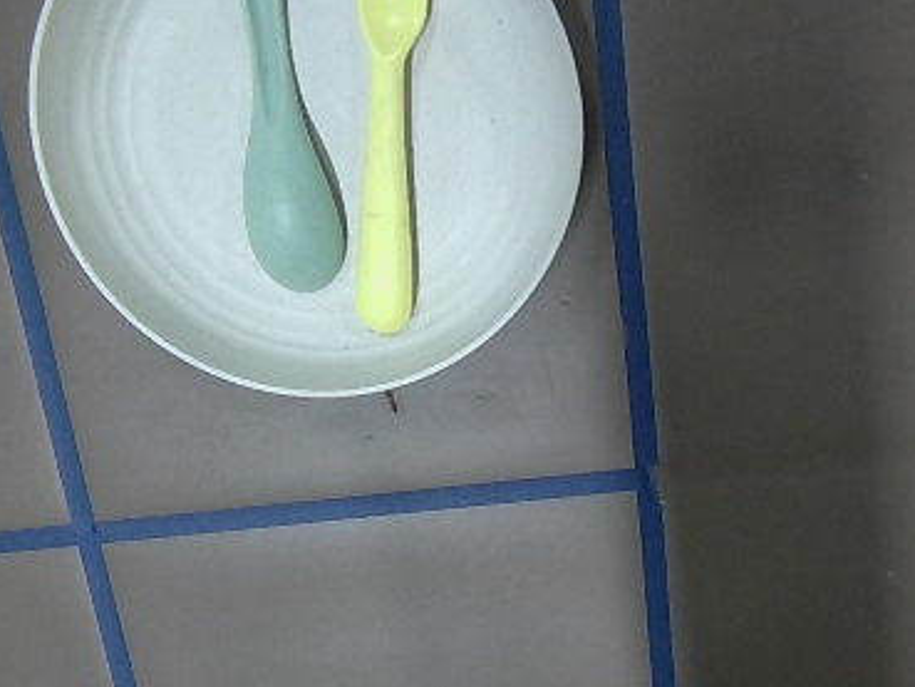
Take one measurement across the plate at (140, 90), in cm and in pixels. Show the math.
Physical size ~ 20.1 cm
Edge pixels: (30, 114), (581, 114)
Size in the image = 581 - 30 = 551 px
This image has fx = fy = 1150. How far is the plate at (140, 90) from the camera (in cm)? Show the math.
Depth = focal length * physical size / size in the image = 1150 * 20.1 / 551 = 42.0 cm
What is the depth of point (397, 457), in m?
0.477
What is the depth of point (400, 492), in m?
0.481
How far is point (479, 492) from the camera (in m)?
0.481
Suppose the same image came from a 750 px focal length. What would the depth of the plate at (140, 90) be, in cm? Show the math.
Depth = focal length * physical size / size in the image = 750 * 20.1 / 551 = 27.4 cm
